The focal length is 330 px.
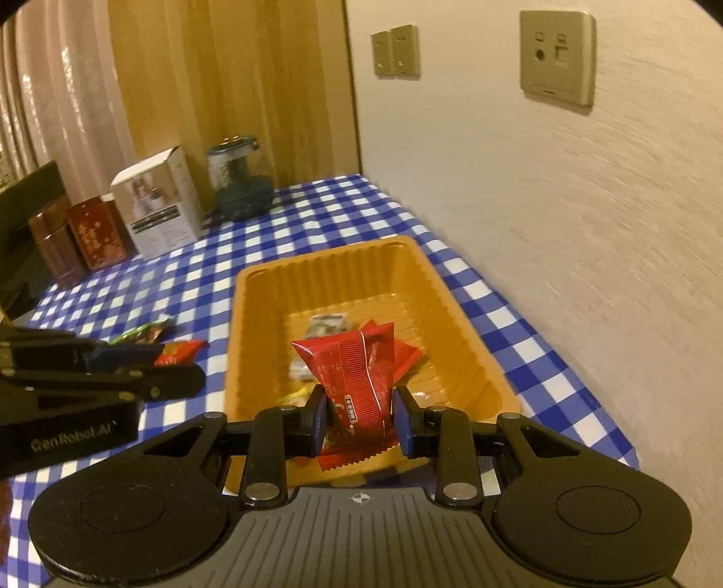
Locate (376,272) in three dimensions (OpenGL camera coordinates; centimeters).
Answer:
(2.1, 4.8, -40.9)

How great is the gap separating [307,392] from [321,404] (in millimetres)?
206

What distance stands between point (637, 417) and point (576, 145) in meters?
0.246

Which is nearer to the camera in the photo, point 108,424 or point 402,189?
point 108,424

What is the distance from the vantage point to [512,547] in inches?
1.60

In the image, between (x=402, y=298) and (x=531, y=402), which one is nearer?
(x=531, y=402)

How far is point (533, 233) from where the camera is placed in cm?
31.1

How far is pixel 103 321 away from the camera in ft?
1.485

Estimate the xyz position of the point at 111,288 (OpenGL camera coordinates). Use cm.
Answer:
(-48.3, 4.6, -52.7)

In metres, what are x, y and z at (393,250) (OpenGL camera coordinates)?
(0.041, 0.074, -0.399)

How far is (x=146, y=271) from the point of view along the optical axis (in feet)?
1.824

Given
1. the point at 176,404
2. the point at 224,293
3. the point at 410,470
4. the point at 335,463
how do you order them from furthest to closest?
the point at 224,293 > the point at 176,404 > the point at 410,470 > the point at 335,463

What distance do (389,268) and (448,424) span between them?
0.333 meters

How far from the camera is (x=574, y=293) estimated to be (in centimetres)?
27.8

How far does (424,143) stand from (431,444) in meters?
0.482

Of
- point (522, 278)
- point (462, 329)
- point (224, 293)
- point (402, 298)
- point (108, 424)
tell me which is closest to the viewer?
point (108, 424)

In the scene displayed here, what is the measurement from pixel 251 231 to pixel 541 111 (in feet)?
1.715

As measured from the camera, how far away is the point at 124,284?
0.531 m

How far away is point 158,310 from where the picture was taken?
45.6cm

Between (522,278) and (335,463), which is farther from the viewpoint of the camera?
(522,278)

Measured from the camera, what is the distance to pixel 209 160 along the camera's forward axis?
55.7cm

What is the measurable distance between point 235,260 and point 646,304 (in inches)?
21.89

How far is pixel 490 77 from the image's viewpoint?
0.276 metres
